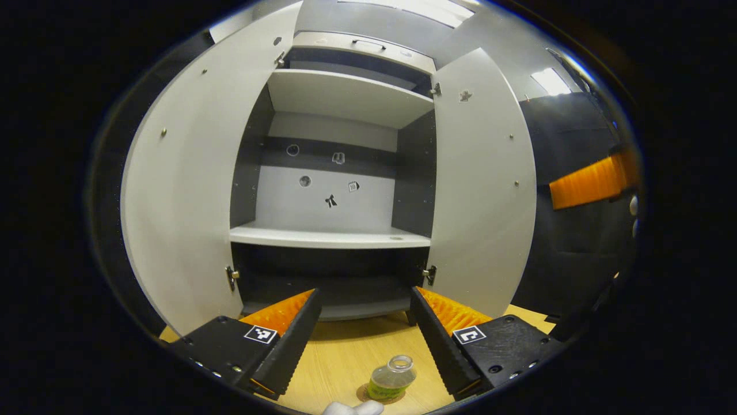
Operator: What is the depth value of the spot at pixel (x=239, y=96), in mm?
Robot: ~193 mm
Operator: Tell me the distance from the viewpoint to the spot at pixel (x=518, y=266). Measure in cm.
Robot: ~22.1 cm
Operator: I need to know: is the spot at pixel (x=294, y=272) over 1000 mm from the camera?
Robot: no
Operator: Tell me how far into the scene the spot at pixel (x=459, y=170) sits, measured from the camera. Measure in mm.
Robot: ~371 mm
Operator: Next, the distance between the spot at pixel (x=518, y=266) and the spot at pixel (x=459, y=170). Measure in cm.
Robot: ~25.7 cm
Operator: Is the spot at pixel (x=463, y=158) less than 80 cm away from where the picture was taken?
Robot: yes
